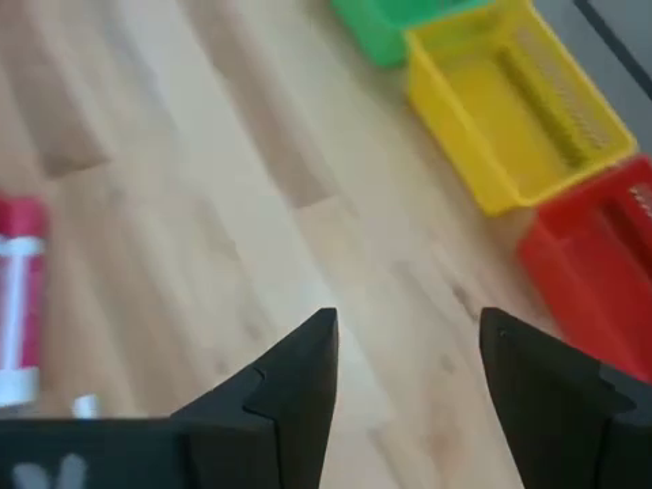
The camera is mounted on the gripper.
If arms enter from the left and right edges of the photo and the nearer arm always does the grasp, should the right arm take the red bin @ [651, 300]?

yes

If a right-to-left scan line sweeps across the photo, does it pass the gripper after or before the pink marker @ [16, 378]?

before

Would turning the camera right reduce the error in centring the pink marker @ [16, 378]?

no

